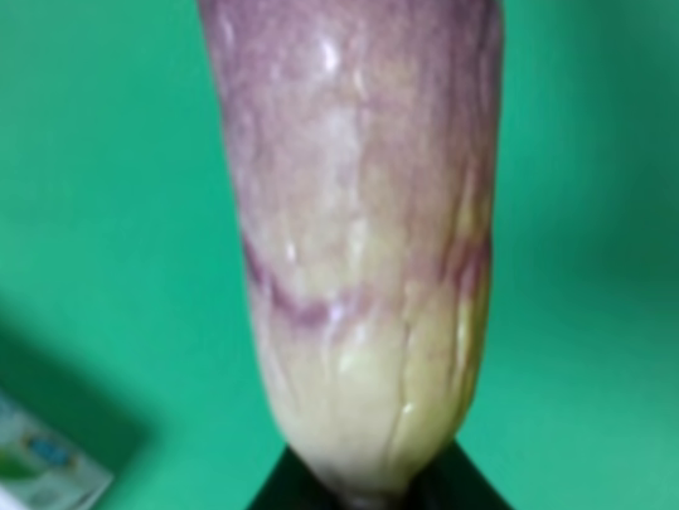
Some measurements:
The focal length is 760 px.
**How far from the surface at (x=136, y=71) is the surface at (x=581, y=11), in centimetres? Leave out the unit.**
17.0

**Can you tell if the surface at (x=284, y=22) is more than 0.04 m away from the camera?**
Yes.

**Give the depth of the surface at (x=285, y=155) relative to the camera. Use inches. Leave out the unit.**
3.2

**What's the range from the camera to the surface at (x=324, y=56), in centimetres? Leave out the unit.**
7.8

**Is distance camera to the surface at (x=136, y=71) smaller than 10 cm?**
No.

